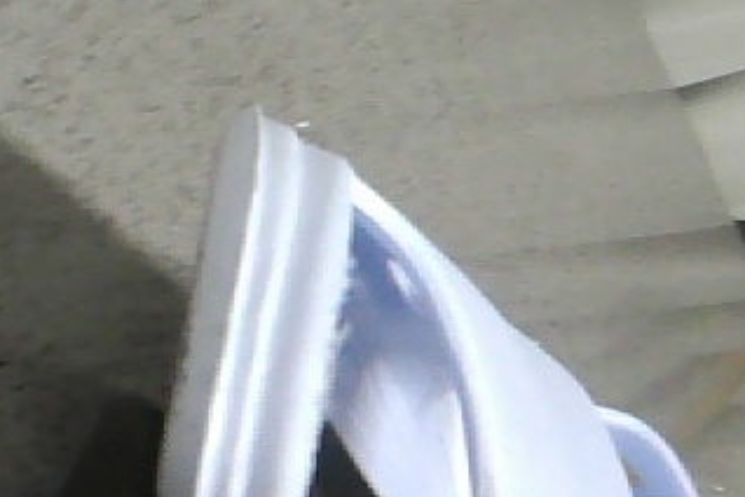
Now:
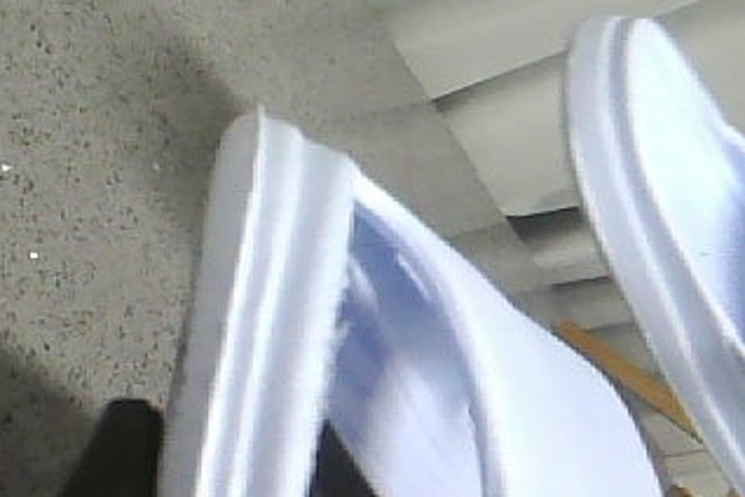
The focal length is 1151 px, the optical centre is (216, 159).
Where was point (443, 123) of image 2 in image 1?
[684, 114]
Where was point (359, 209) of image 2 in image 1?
moved
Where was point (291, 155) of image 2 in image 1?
moved
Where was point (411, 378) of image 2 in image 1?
moved
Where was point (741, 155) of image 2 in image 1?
out of view
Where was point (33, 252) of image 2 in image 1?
hidden
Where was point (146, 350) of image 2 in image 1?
hidden
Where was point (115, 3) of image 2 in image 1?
out of view
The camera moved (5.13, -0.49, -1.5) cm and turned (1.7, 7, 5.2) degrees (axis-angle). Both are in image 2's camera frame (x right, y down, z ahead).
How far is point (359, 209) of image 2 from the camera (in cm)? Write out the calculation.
Same point in image 1: it moved, so can't triangulate
Depth by eye ≈ 14.5 cm
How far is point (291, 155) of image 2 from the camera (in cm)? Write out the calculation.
Same point in image 1: it moved, so can't triangulate
Depth by eye ≈ 10.1 cm
